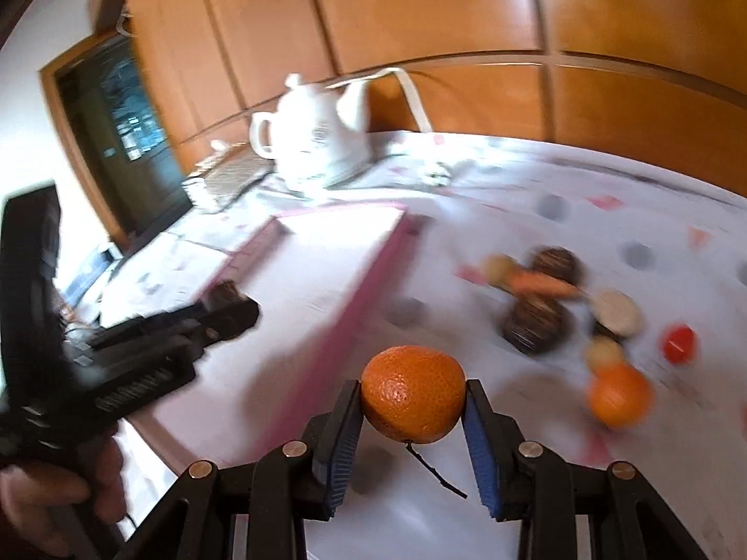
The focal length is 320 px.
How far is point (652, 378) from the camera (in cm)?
16.6
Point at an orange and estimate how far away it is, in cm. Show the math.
Position in the image: (411, 386)
Edges: (361, 394), (464, 394)
Span in pixels = 464 - 361 = 103 px
True span ≈ 3.6 cm
Depth = focal length · true span / span in pixels = 320 · 3.6 / 103 = 11.2 cm
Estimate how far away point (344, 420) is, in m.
0.092
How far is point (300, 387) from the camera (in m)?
0.182
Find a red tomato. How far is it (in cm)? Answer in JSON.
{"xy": [678, 341], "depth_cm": 16.0}
